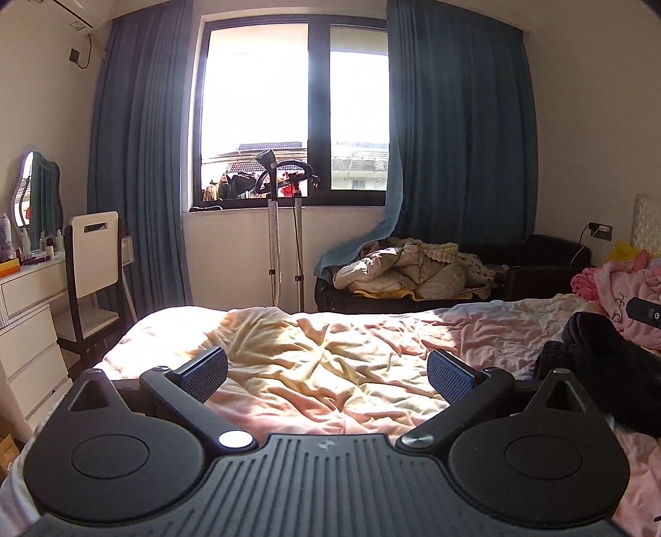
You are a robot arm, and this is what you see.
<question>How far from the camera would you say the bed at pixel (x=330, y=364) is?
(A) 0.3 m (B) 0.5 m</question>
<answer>(B)</answer>
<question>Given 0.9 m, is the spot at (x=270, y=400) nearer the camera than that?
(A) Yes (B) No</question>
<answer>(A)</answer>
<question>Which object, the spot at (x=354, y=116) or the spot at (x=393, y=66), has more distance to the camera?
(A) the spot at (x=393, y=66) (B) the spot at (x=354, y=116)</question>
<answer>(B)</answer>
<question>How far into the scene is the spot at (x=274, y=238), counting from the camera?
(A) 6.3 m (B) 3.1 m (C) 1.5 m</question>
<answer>(C)</answer>
